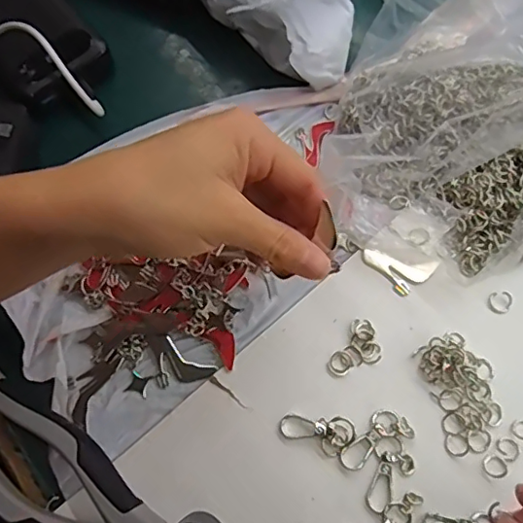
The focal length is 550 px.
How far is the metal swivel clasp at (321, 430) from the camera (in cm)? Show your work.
Endpoints: (278, 430), (356, 436)
Actual span: about 4.2 cm
Span in pixels = sqrt((356 - 278)^2 + (436 - 430)^2) = 78 px
Depth = focal length * actual span / span in pixels = 550 * 4.2 / 78 = 29.6 cm
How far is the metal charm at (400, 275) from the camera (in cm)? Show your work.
Endpoints: (361, 253), (438, 267)
Actual span: about 4.7 cm
Span in pixels = sqrt((438 - 361)^2 + (267 - 253)^2) = 78 px
Depth = focal length * actual span / span in pixels = 550 * 4.7 / 78 = 33.1 cm
